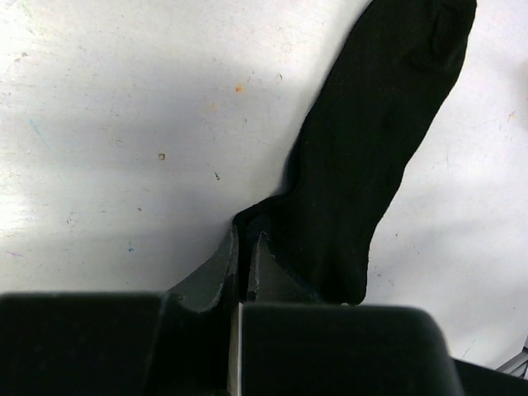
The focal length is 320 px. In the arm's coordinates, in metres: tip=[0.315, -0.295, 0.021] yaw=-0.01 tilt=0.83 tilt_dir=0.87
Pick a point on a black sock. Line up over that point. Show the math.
Black sock: at (397, 68)
Where the gripper would land: (238, 231)
Gap right in the image ≈ 0.095 m
Gap up in the image ≈ 0.081 m
Image right, in the arm's axes = (cos(yaw), sin(yaw)) = (cos(-0.01), sin(-0.01)) = (1.000, -0.010)
Image up, in the arm's axes = (-sin(yaw), cos(yaw)) = (0.010, 1.000)
Move = gap right · image right + gap up · image up = 0.095 · (1.000, -0.010) + 0.081 · (0.010, 1.000) = (0.096, 0.080) m
Target = tip + move = (0.315, -0.295) + (0.096, 0.080) = (0.411, -0.215) m
Length of the move = √(0.096² + 0.080²) = 0.125 m
Lined up to begin with (within 0.02 m)? 0.125 ≥ 0.02, so no
